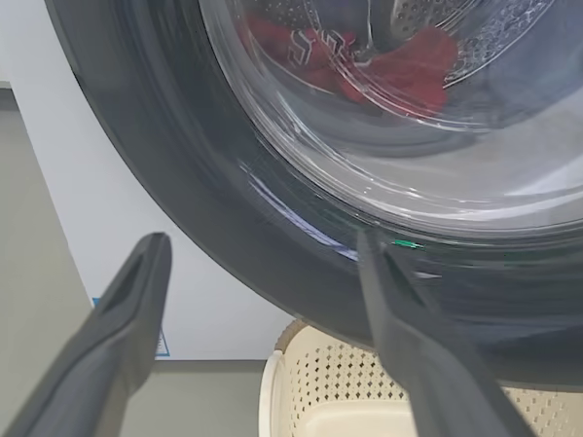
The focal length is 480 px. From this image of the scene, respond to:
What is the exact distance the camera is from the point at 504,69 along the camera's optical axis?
0.38 metres

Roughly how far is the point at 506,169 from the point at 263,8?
0.765 ft

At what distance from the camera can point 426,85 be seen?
0.40m

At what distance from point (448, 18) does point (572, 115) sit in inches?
4.72

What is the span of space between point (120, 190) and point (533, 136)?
32.7 cm

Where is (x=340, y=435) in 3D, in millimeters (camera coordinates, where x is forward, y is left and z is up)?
(510, -47, -218)

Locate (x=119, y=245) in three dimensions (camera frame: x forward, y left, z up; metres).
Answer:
(0.409, 0.150, -0.025)

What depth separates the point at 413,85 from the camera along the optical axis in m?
0.40

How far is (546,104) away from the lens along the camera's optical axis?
14.17 inches

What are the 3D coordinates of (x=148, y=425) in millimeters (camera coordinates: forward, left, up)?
(510, 150, -216)

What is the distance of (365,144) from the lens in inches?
14.81

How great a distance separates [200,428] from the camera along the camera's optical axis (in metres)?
0.51

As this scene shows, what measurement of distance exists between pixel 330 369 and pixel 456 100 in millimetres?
280

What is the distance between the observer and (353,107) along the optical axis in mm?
387

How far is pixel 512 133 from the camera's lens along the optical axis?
0.38m

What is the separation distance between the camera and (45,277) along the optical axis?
0.65m

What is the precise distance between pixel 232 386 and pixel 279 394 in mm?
150

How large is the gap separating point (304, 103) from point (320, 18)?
0.234ft
